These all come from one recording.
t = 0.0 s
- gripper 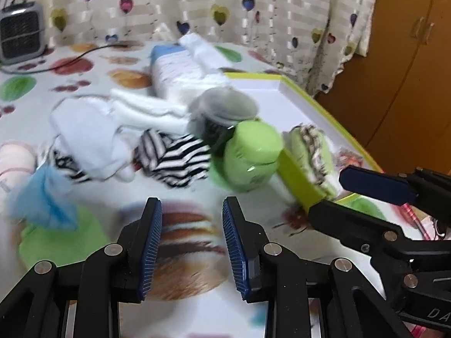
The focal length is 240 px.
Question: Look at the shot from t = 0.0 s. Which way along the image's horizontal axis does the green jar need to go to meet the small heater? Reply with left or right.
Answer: Left

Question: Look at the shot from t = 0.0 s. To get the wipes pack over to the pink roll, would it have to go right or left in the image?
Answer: Left

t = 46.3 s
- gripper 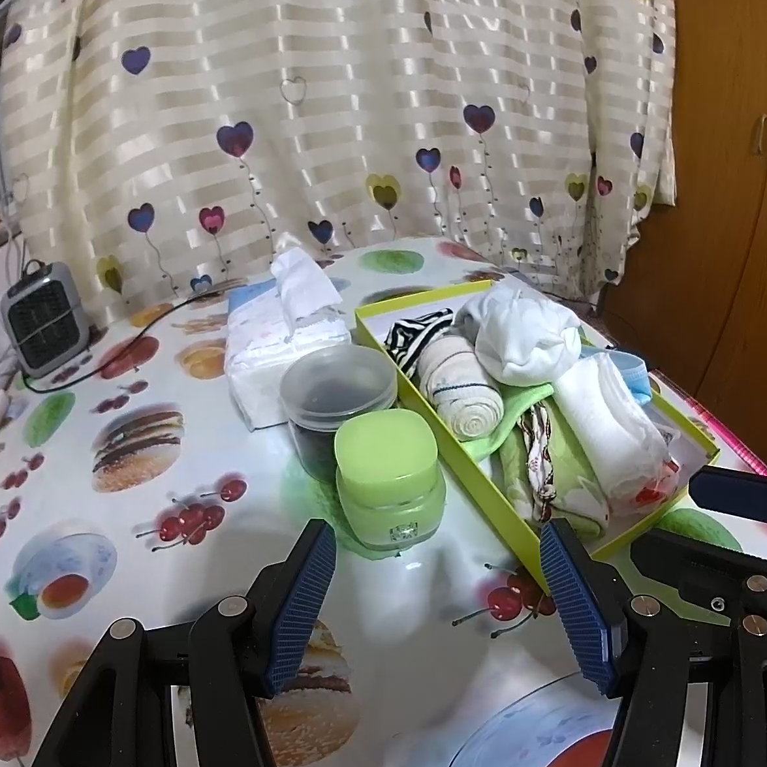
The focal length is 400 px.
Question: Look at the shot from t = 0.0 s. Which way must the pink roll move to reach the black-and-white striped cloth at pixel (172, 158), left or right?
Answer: Right

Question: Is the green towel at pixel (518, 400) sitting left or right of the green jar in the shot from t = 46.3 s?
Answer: Right

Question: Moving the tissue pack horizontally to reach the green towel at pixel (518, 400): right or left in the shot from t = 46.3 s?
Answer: Right

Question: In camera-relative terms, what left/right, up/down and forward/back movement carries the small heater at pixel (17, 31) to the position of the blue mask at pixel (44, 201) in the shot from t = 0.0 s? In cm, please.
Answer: Right: 26.0 centimetres, down: 27.9 centimetres, back: 21.8 centimetres

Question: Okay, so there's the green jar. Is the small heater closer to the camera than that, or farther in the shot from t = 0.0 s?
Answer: Farther

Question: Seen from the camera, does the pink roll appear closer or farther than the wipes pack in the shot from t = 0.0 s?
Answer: Closer

